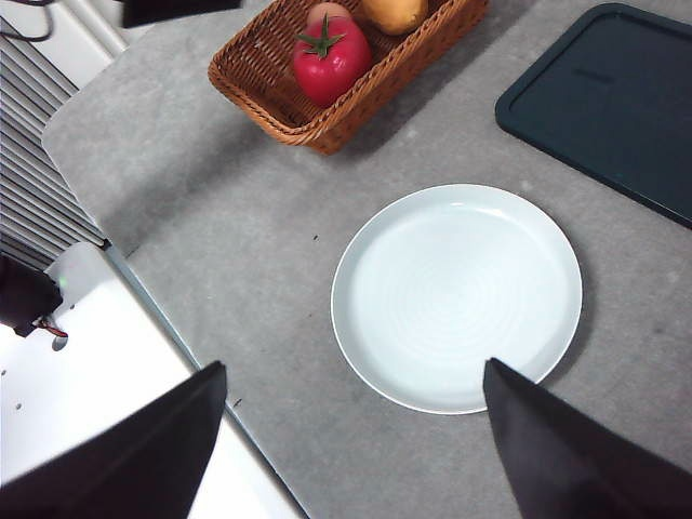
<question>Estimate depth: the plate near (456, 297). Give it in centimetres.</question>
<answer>37.8 centimeters</answer>
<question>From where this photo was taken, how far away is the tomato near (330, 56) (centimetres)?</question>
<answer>46.7 centimeters</answer>
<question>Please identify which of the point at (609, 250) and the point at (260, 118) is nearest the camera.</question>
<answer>the point at (609, 250)</answer>
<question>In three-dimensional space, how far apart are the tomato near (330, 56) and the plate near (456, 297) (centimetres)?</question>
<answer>26.1 centimeters</answer>
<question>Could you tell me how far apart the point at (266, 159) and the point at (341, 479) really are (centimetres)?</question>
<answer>32.7 centimeters</answer>
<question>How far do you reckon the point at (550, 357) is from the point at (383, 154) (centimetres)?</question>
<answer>24.5 centimeters</answer>
